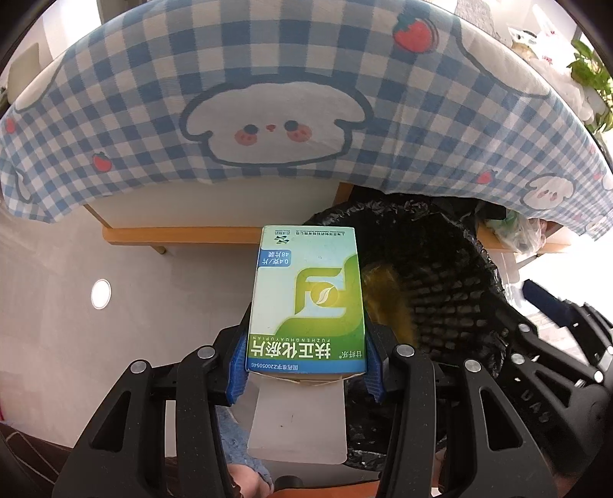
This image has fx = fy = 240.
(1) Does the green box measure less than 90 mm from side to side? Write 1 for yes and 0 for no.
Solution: 1
